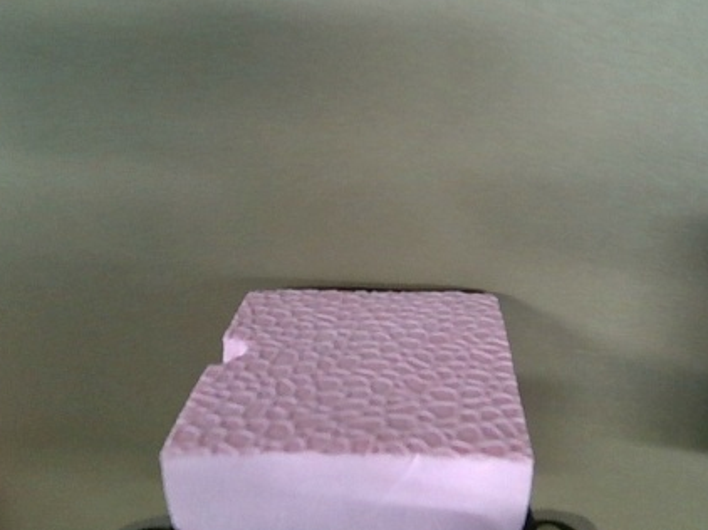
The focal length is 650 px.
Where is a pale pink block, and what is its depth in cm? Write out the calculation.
Pixel: (358, 418)
Edge pixels: (179, 416), (525, 425)
Size in pixels = √((525 − 179)² + (425 − 416)²) = 346 px
Actual size ≈ 6.0 cm
Distance from the camera = focal length × actual size ÷ size in pixels = 650 × 6.0 ÷ 346 = 11.3 cm
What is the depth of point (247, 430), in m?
0.110
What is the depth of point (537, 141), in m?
0.146
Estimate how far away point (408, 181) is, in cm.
15.3
